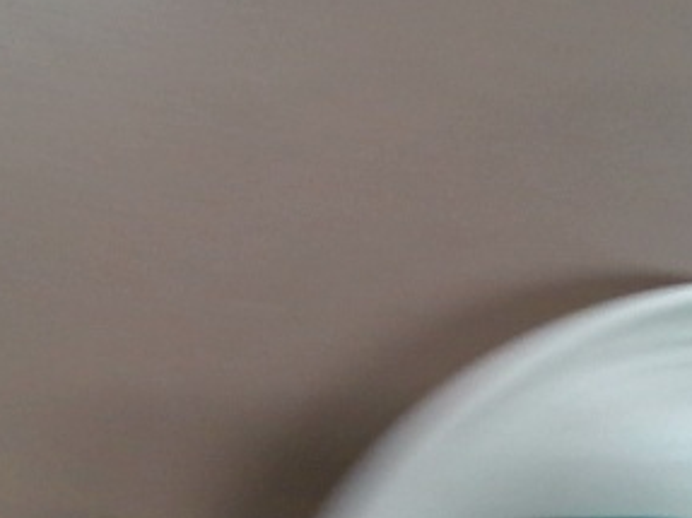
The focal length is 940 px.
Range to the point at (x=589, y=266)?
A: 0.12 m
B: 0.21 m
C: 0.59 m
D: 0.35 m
B
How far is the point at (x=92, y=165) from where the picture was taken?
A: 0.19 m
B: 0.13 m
A
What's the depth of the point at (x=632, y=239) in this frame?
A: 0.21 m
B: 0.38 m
A
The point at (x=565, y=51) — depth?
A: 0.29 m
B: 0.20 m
B
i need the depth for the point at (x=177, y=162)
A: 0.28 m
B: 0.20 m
B
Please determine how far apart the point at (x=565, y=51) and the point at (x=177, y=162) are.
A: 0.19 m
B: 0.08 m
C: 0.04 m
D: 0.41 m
B
